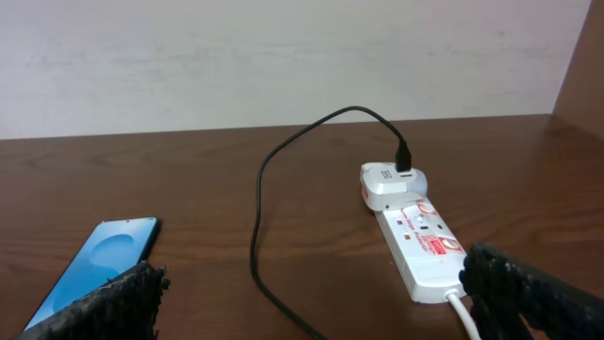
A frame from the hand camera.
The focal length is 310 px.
Operator: The white adapter located at (427, 249) — how wide is it in reality? (Unit: centimetres) Round it.
Robot: My estimate is 7 cm.
Operator: i need the depth for the white adapter located at (427, 249)
(Unit: centimetres) Round it.
Robot: That's 29 cm.
Operator: Tell me the distance between the phone located at (118, 245) and the white adapter located at (427, 249). (Unit: centimetres) Round it.
Robot: Estimated: 32 cm.
